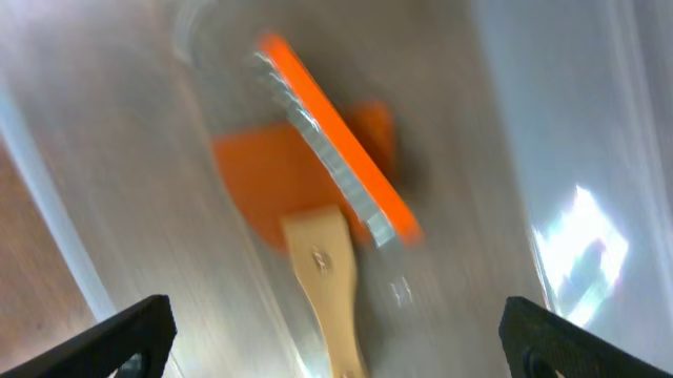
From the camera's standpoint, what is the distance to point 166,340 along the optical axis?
9.2 cm

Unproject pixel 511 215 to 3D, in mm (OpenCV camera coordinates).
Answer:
(103, 16, 196)

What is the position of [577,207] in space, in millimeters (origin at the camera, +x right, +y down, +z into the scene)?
(138, 11, 191)

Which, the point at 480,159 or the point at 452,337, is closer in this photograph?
the point at 480,159

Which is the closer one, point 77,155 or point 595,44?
point 595,44

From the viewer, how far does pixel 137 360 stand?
81mm

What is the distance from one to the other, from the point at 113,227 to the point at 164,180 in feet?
0.158

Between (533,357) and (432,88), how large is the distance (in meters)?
0.142

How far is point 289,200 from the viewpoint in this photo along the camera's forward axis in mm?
190

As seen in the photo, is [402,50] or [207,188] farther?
[207,188]

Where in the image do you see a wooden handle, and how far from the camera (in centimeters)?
(327, 284), 19.3 centimeters

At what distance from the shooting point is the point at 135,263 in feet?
0.713

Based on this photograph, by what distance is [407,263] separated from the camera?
0.205 meters

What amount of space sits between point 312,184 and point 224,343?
0.416ft

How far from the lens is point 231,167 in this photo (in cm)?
19.6

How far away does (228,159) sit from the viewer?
19.6 centimetres

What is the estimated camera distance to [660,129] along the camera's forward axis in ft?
0.594

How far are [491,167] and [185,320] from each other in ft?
0.699
